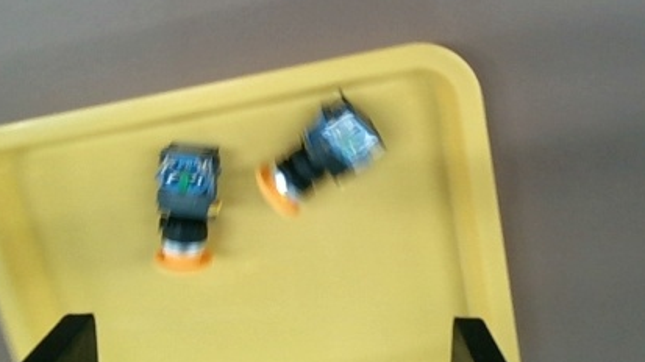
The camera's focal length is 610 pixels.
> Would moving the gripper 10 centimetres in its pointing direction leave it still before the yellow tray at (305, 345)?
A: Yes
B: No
A: Yes
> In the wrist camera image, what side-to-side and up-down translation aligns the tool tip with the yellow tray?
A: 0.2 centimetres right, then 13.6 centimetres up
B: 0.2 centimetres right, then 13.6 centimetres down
B: 0.2 centimetres right, then 13.6 centimetres down
